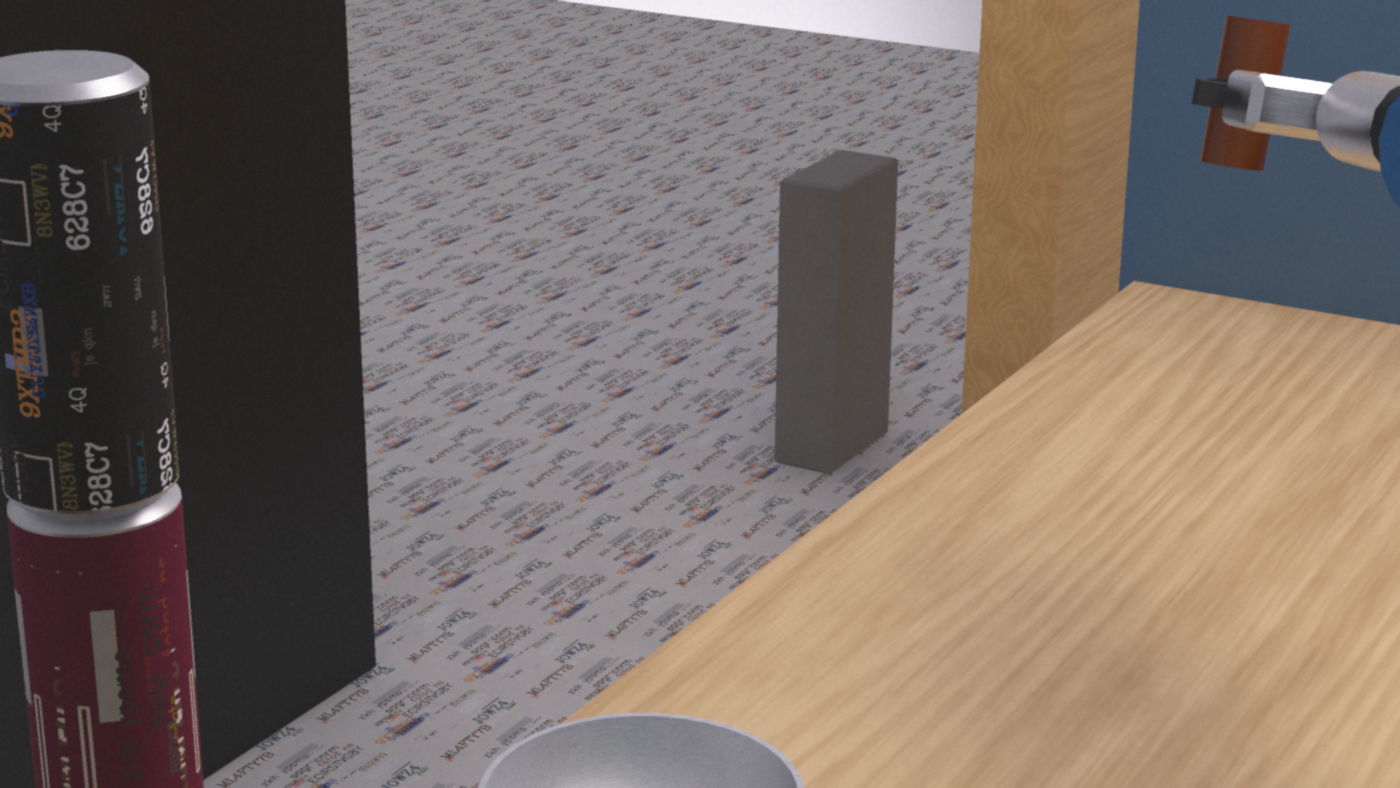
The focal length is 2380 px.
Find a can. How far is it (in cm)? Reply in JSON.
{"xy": [82, 290], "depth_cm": 69.0}
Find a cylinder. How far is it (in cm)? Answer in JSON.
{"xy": [1246, 54], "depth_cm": 121.7}
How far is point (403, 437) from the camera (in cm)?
340.7
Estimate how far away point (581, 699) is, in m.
2.673
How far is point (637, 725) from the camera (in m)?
1.090
